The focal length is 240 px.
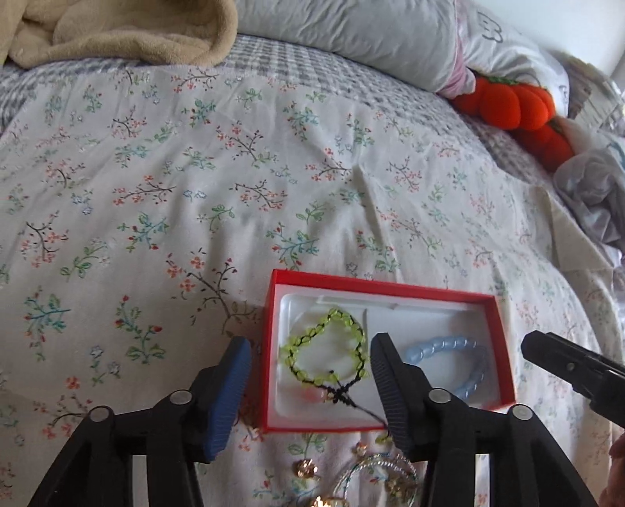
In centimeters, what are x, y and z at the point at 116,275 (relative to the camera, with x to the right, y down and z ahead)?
(-14.8, 1.0, 18.0)

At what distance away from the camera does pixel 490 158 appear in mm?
464

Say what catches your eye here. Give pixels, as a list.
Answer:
- green beaded bracelet (326,346)

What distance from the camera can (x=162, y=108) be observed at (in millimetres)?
297

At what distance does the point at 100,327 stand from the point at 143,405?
6.3 cm

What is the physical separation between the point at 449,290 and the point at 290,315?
114 millimetres

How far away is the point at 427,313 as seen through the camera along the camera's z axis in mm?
199

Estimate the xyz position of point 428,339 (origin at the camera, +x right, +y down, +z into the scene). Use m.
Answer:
(0.083, 0.056, 0.190)

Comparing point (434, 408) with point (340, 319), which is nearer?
point (434, 408)

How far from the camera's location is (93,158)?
23.7 centimetres

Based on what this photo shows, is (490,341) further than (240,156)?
No

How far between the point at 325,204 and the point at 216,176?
119mm

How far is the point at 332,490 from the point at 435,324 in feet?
0.468

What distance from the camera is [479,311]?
20.5 centimetres

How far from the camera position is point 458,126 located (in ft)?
1.615

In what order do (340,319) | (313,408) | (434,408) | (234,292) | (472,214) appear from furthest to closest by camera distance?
(472,214) → (234,292) → (340,319) → (313,408) → (434,408)

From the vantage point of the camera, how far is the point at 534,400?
8.78 inches

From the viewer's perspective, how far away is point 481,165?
0.417m
